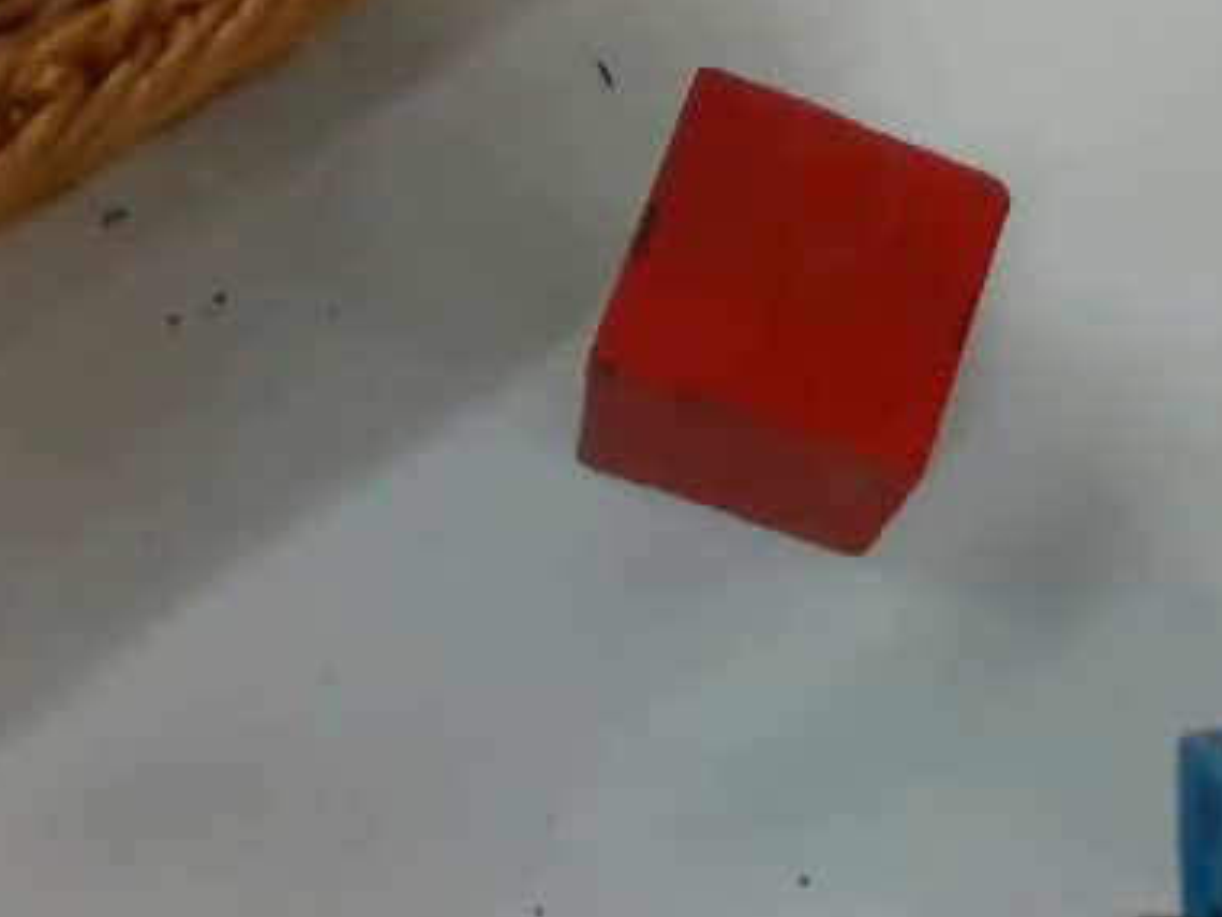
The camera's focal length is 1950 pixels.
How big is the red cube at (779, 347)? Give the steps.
Physical size: about 6.4 cm
Edges: (725, 508), (854, 127)
Size in the image = sqrt((854 - 725)^2 + (508 - 127)^2) = 402 px
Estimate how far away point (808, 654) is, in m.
0.317
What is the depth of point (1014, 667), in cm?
32.4
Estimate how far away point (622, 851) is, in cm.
30.3
